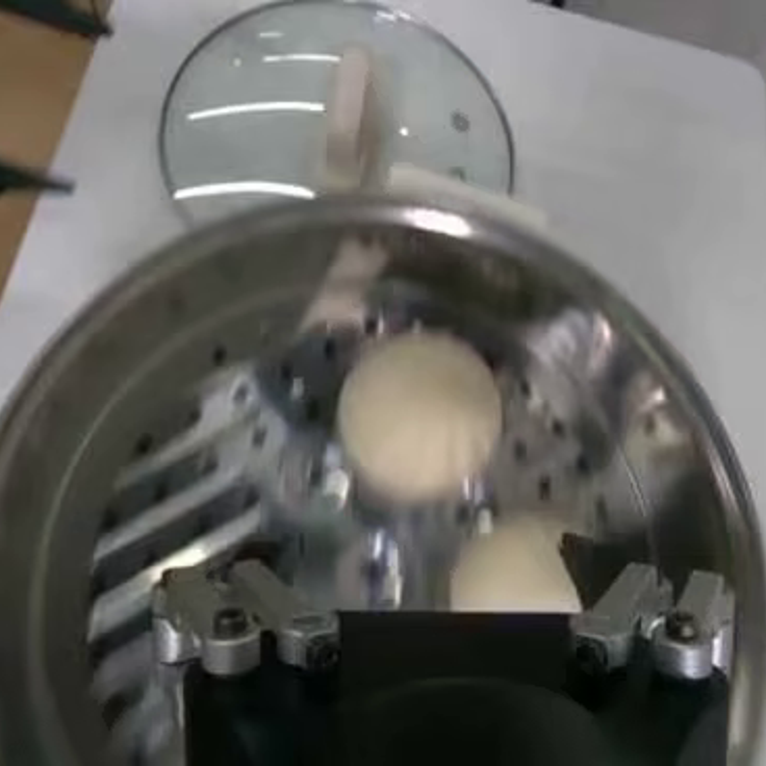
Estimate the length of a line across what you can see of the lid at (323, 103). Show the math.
True span ≈ 27.2 cm
Edge pixels: (163, 119), (489, 88)
Apparent span = √((489 − 163)² + (119 − 88)²) = 327 px
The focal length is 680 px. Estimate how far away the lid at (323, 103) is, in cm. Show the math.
Depth = focal length × true span / apparent span = 680 × 27.2 / 327 = 56.6 cm
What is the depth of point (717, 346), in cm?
54.9
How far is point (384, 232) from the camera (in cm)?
29.6
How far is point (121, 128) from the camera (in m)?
0.53
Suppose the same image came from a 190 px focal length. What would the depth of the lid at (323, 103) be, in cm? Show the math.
Depth = focal length × true span / apparent span = 190 × 27.2 / 327 = 15.8 cm
